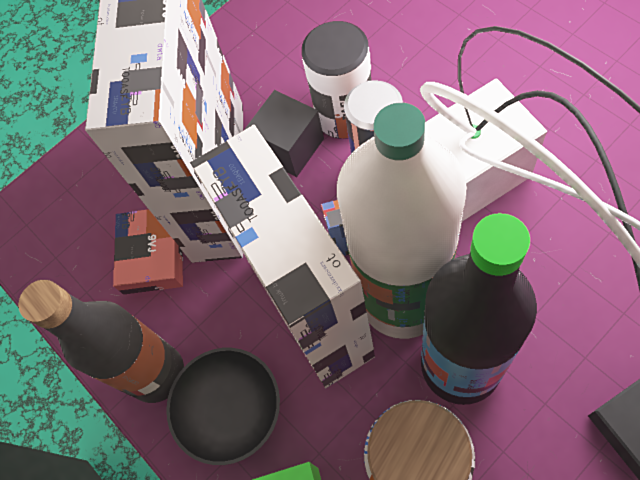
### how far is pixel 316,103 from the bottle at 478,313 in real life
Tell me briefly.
distance from the bottle at 478,313 to pixel 316,103 is roughly 355mm

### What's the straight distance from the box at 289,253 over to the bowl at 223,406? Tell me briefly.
The distance from the box at 289,253 to the bowl at 223,406 is 245mm.

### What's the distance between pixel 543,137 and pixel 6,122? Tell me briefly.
The segment joining pixel 543,137 and pixel 6,122 has a length of 1657mm.

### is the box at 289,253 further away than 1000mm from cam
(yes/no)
No

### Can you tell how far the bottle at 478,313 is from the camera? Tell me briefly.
In camera coordinates, the bottle at 478,313 has a depth of 425mm.

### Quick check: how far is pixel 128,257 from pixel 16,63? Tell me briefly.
A straight line from pixel 128,257 to pixel 16,63 would be 1522mm long.

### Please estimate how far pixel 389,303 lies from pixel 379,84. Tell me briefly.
Between pixel 389,303 and pixel 379,84, the distance is 202mm.

